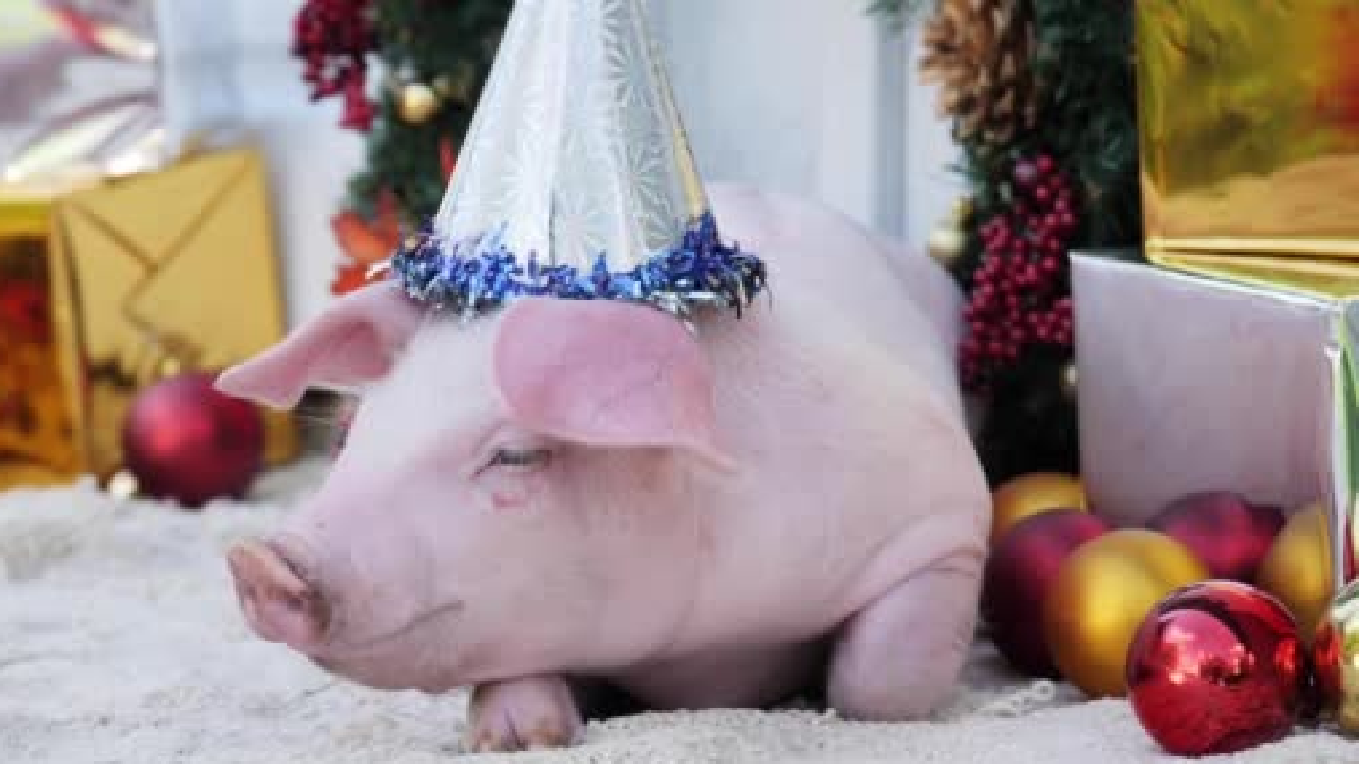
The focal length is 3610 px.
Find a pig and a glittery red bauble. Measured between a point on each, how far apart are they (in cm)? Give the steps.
Pig: at (641, 494), depth: about 144.8 cm
Glittery red bauble: at (1218, 668), depth: about 139.6 cm
Offset in the image plane: about 23.1 cm
Depth offset = 144.8 - 139.6 = 5.2 cm
Straight-line distance = sqrt(offset in the image plane^2 + depth offset^2) = sqrt(23.1^2 + 5.2^2) = 23.7 cm
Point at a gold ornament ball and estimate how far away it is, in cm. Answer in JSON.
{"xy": [1111, 604], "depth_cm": 153.2}
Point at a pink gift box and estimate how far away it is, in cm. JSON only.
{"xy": [1204, 390], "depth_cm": 162.5}
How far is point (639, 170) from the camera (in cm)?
146.7
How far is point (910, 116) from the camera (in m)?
1.93
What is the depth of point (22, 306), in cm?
231.7
